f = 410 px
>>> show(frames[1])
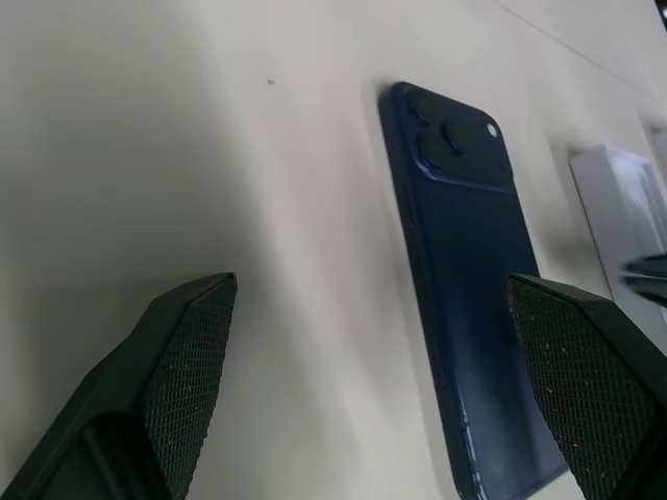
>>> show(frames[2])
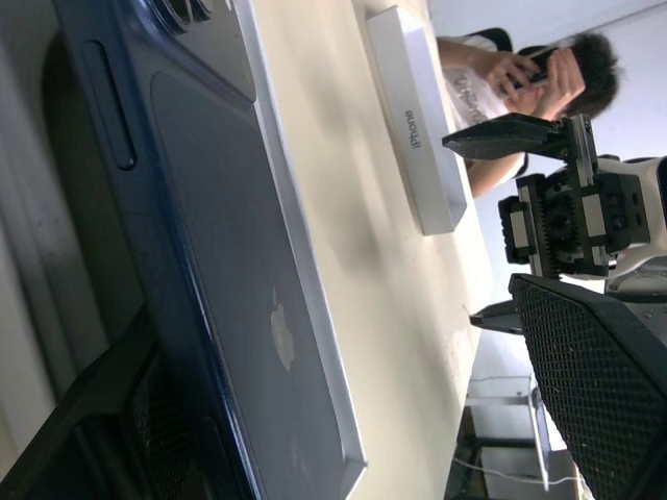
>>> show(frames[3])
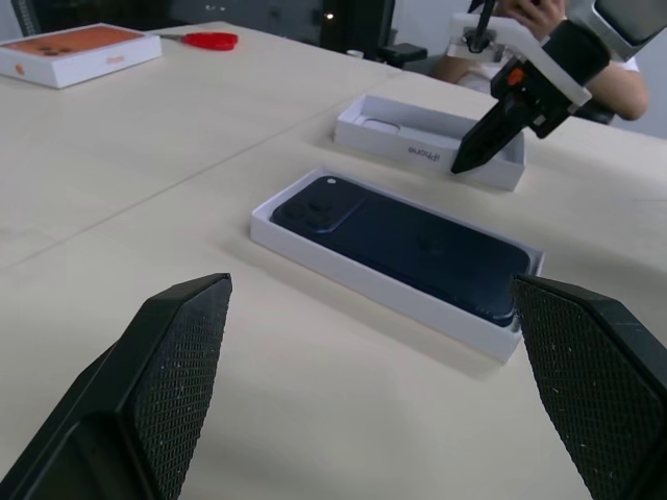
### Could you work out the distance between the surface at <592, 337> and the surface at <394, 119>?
~43.7 cm

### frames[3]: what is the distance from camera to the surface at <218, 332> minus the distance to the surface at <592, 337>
~2.3 cm

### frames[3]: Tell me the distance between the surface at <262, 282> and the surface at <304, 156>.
~17.4 cm

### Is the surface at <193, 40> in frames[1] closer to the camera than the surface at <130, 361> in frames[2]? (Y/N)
N

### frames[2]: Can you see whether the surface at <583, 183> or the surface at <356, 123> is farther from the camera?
the surface at <356, 123>

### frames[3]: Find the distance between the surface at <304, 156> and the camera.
~38.0 cm

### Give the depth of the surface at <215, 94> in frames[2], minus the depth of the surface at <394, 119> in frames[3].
-38.3 cm

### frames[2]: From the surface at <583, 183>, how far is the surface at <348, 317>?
~13.2 cm

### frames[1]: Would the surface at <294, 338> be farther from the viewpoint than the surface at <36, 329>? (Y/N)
Y

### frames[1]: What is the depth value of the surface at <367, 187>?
~14.6 cm

